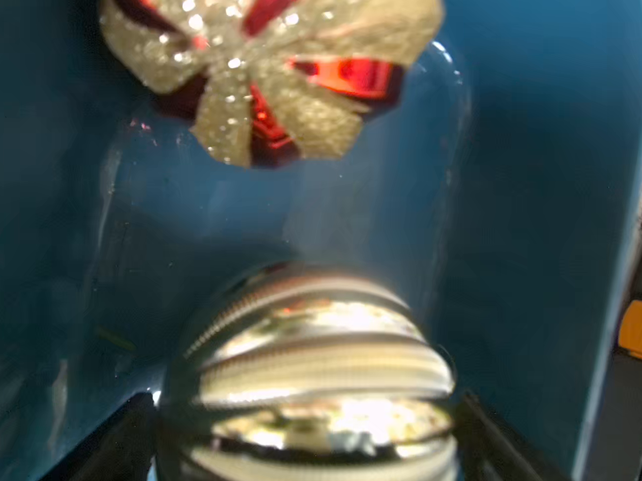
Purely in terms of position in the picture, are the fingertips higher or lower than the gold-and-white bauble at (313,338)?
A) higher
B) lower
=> B) lower
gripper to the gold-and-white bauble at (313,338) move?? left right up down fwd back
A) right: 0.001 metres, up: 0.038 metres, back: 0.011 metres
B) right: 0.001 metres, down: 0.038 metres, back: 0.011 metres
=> A) right: 0.001 metres, up: 0.038 metres, back: 0.011 metres
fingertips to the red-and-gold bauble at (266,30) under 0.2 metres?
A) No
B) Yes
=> B) Yes
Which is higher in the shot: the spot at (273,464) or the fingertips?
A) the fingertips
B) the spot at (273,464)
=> A) the fingertips
